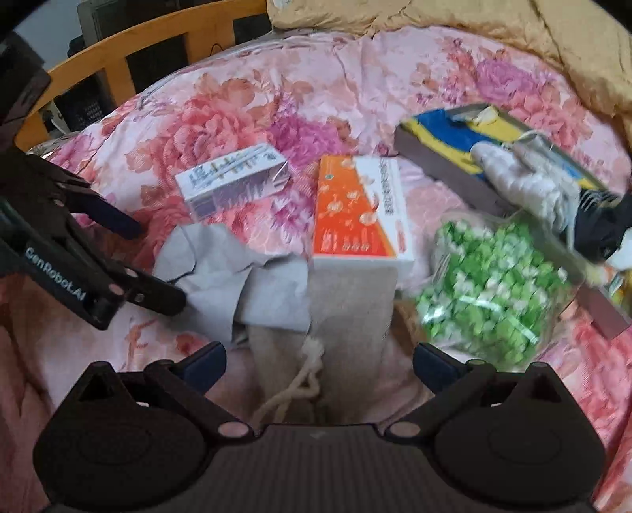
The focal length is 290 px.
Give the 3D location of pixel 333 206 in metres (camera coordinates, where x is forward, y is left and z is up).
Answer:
(0.242, -0.011, 0.057)

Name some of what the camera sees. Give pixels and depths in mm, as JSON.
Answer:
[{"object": "pink floral blanket", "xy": [245, 99], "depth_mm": 339}, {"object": "crumpled grey cloth", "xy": [233, 276], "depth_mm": 184}, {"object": "orange-and-white box", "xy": [358, 213], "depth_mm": 238}, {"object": "beige drawstring bag", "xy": [352, 312], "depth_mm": 194}, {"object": "white box", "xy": [233, 180], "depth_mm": 272}]

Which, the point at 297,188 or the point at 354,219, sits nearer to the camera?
the point at 354,219

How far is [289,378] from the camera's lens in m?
0.175

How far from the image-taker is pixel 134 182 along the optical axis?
10.60 inches

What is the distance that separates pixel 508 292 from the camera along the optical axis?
188 mm

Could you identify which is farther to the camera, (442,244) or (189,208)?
(189,208)

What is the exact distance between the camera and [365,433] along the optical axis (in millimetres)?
55

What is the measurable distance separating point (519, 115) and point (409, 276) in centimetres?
44.9

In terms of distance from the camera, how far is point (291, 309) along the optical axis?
8.04 inches

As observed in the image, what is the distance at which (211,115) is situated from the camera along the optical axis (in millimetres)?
303

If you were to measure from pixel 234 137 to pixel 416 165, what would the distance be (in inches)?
8.89

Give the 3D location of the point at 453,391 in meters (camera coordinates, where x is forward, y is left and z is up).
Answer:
(0.070, -0.036, -0.032)

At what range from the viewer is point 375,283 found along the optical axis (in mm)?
202

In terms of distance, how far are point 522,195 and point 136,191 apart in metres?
0.381

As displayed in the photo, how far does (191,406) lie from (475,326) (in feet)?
0.626

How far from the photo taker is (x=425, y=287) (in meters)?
0.209
